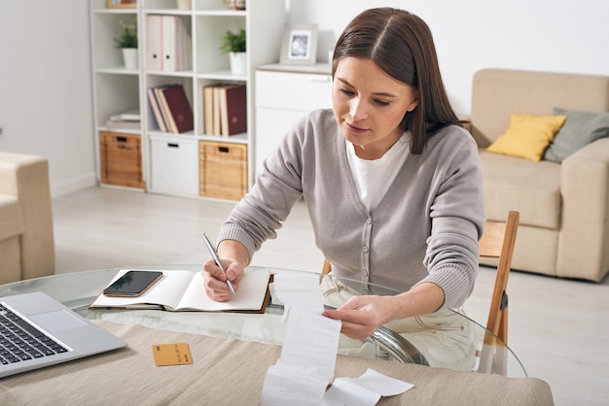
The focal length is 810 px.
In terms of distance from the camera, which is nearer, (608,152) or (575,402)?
(575,402)

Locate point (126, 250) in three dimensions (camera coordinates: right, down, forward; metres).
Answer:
(-0.83, 0.22, 3.76)

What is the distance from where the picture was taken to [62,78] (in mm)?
4785

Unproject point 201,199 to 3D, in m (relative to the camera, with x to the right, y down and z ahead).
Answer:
(-0.61, -0.02, 4.79)

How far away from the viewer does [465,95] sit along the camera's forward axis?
14.9 ft

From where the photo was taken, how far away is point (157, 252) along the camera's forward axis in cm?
374

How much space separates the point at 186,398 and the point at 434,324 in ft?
1.75

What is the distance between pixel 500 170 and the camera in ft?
12.1

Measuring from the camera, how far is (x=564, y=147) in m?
3.85

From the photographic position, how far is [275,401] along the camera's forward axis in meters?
1.11

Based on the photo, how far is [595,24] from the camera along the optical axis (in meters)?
4.14

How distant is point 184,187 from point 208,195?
0.18m

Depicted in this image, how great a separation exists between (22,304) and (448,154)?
34.7 inches

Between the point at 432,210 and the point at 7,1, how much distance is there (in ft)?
11.2

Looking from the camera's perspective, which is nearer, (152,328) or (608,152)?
(152,328)

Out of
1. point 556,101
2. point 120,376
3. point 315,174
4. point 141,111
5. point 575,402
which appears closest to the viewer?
point 120,376

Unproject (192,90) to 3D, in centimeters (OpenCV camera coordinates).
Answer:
(-73, -73, 522)

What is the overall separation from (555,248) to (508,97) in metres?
1.03

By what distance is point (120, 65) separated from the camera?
5.15 meters

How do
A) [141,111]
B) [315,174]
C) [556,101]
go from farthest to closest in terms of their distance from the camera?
1. [141,111]
2. [556,101]
3. [315,174]

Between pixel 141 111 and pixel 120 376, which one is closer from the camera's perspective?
pixel 120 376

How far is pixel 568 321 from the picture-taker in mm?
3012

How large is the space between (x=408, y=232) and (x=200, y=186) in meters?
3.18
